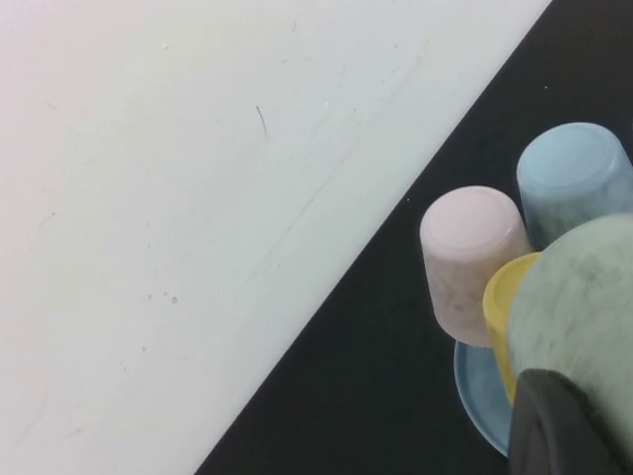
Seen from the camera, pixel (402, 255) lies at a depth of sixty-two centimetres.
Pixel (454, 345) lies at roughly fifty-two centimetres from the camera.
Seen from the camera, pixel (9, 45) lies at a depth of thirty-eight centimetres.
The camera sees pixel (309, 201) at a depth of fifty-seven centimetres.
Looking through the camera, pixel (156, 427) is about fifty-one centimetres away.
